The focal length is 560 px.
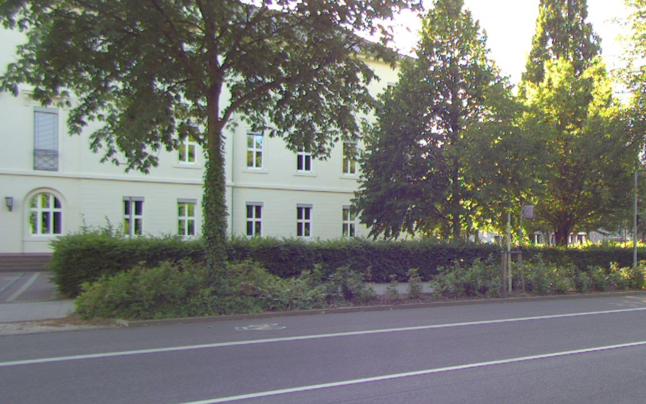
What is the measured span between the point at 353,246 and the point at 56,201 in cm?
1795

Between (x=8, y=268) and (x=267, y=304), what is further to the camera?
(x=8, y=268)

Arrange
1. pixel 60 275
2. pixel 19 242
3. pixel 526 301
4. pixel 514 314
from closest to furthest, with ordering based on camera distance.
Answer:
pixel 514 314 < pixel 526 301 < pixel 60 275 < pixel 19 242

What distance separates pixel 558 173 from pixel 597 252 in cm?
417

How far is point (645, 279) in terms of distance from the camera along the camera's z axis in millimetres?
18674

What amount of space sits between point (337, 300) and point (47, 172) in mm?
22096

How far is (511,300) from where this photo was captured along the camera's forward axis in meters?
14.0

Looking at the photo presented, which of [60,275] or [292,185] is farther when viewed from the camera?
[292,185]

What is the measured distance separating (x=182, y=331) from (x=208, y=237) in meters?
3.50

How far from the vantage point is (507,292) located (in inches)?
609

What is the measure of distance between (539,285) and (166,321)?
10.6m

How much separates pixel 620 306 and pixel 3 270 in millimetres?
23523

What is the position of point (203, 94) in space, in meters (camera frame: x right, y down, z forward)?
(-2.56, -2.26, 13.27)

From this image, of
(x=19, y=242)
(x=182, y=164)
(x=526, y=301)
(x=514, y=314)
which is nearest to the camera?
(x=514, y=314)

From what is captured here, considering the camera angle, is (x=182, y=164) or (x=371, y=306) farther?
(x=182, y=164)

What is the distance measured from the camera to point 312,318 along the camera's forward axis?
11282 millimetres

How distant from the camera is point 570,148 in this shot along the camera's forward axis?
2271 centimetres

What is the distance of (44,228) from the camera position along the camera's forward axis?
30744 millimetres

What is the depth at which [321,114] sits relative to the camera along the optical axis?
13.1 meters

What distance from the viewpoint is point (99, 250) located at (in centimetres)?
1706

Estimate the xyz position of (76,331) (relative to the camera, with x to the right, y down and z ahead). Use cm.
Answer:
(-406, 210, 1014)

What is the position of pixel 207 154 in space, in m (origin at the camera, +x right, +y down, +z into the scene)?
(-2.48, -0.98, 13.12)

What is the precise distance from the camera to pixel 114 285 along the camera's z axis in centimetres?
1204
